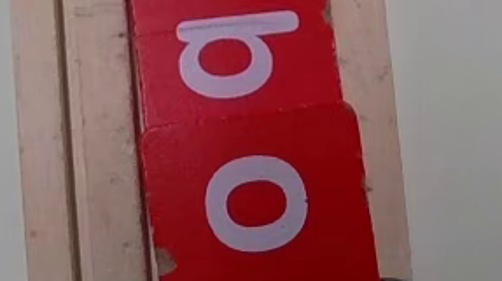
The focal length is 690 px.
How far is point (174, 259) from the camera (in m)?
0.09
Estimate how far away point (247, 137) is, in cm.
9.3
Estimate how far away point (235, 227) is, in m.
0.09
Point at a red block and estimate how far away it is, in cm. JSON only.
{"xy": [231, 21], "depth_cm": 10.8}
